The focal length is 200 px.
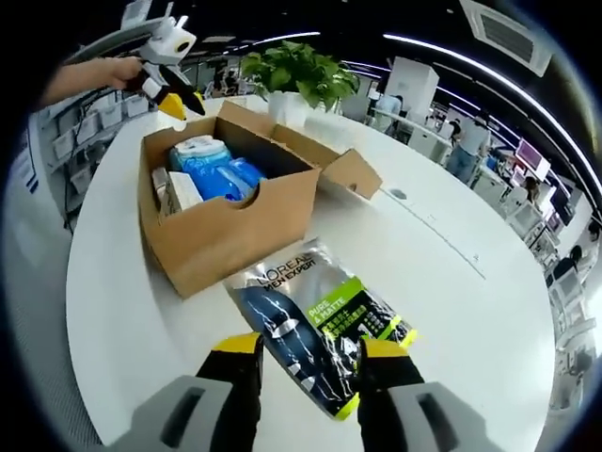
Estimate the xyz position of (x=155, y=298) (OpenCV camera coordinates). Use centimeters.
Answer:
(-15.2, 5.4, 14.8)

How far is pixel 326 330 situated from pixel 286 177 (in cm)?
13.5

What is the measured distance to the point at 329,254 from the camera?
0.225m

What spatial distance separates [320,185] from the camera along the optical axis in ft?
1.096

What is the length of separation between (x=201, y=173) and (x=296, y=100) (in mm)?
486

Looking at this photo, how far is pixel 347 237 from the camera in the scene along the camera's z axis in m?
0.254

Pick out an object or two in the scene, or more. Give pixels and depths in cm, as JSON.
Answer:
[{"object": "box", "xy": [235, 226], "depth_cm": 14.7}]

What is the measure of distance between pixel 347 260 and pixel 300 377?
0.138 meters

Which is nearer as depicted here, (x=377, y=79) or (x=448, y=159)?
(x=448, y=159)

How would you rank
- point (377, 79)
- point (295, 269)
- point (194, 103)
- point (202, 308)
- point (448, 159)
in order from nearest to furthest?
point (202, 308) → point (295, 269) → point (194, 103) → point (448, 159) → point (377, 79)

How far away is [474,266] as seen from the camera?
0.270m

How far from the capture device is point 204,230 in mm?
128

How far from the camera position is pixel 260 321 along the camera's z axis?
0.159 m

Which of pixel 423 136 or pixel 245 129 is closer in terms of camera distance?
pixel 245 129

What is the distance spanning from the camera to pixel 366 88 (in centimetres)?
433.5

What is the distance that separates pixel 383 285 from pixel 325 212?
0.432 ft

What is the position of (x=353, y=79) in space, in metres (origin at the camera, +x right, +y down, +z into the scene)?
(0.142, -0.536, 0.472)

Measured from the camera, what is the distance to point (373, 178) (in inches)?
9.95
